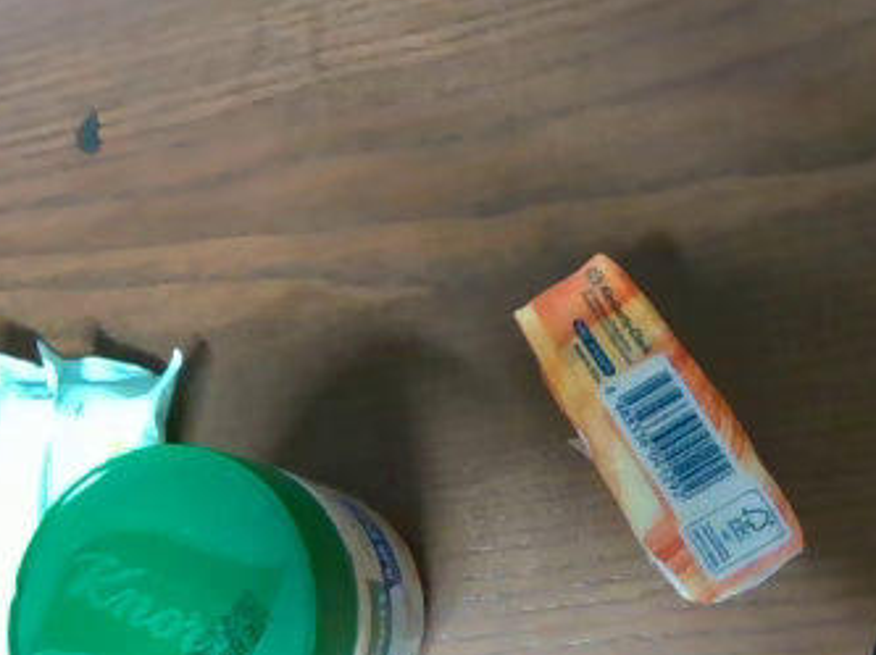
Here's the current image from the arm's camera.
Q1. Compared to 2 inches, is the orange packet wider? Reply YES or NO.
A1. NO.

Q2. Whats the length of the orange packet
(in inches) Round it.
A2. 3 inches.

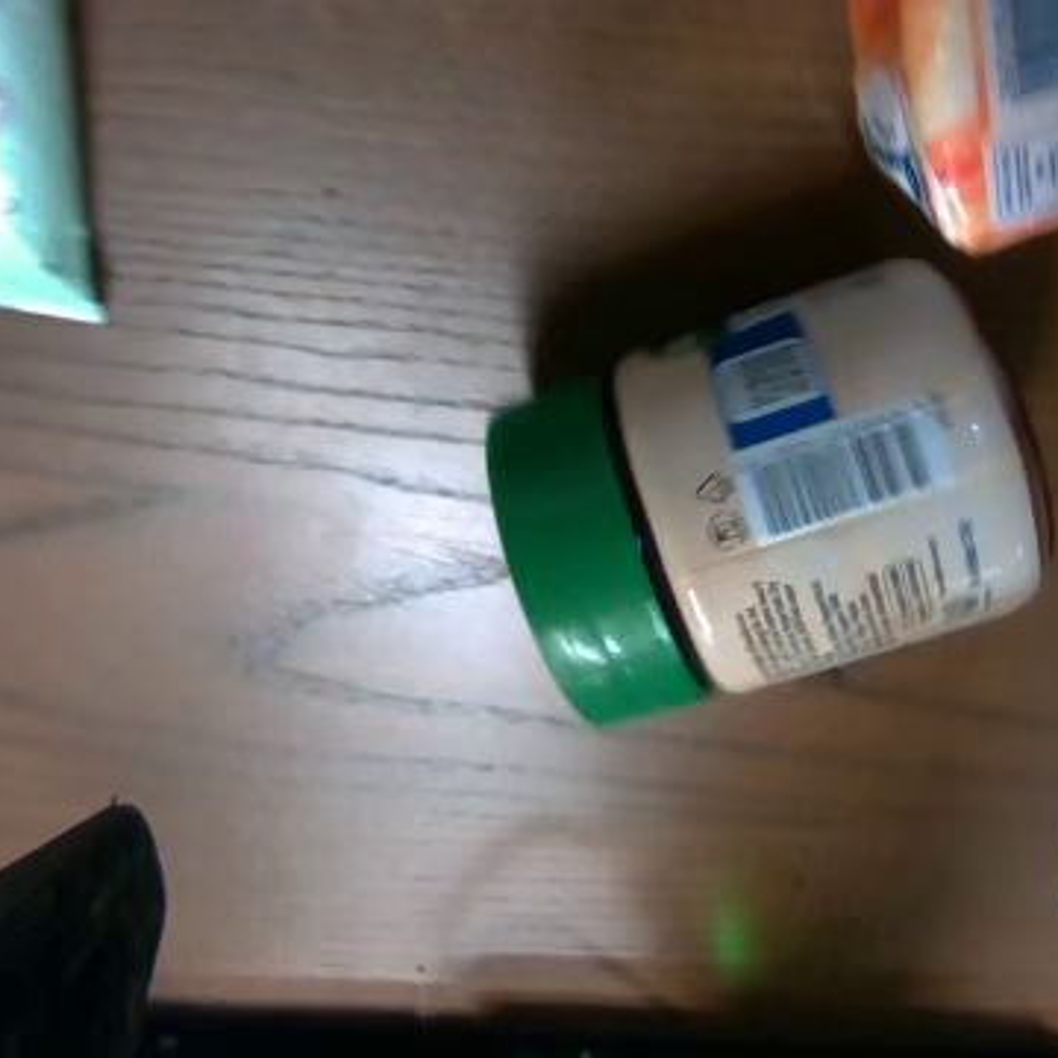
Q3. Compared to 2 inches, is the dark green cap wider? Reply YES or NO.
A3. NO.

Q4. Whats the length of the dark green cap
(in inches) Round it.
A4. 2 inches.

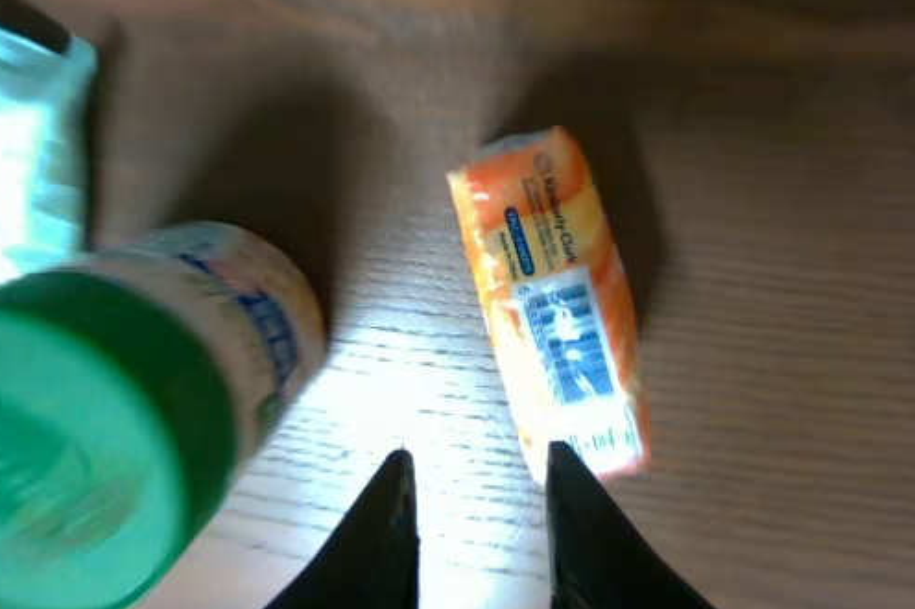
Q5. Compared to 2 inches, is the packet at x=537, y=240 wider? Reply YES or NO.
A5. NO.

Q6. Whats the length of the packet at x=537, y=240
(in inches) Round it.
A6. 3 inches.

